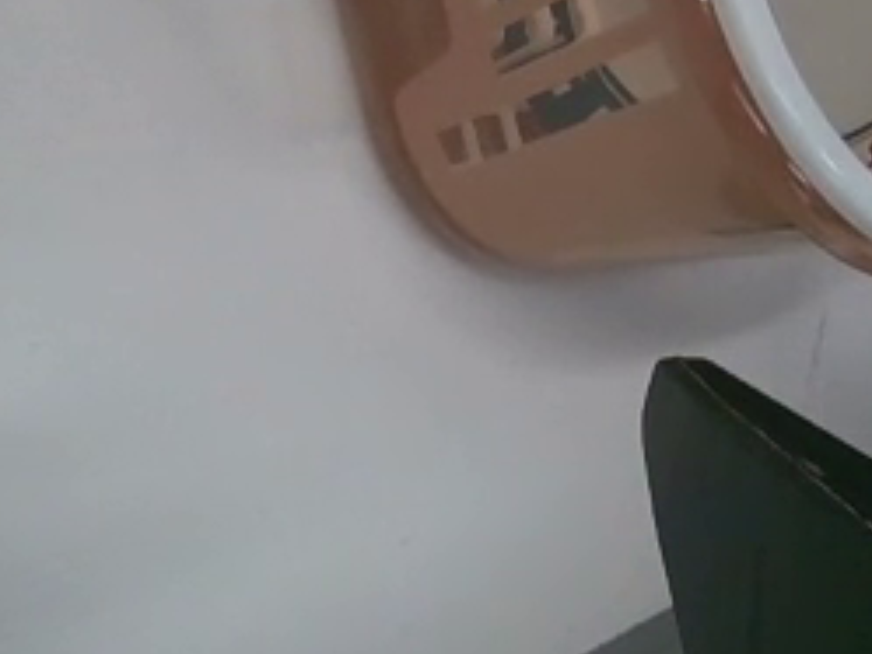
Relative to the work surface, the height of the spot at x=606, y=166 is 9.5cm.
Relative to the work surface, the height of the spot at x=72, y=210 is 0.0cm.
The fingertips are 21.6cm off the work surface.
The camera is 33.7cm above the work surface.
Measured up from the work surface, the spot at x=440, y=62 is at 4.4cm.
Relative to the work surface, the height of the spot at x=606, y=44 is 11.7cm.
